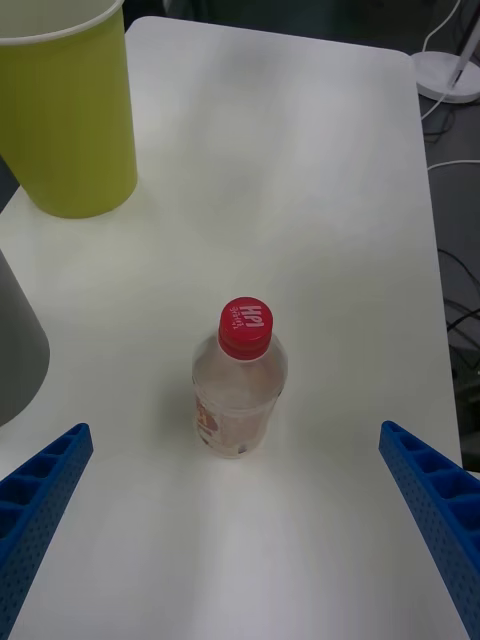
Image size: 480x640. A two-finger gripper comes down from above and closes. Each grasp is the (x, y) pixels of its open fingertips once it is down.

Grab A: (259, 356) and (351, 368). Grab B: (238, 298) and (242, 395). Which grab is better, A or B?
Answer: B

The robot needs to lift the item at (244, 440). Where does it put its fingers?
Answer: [[184, 353], [299, 355]]

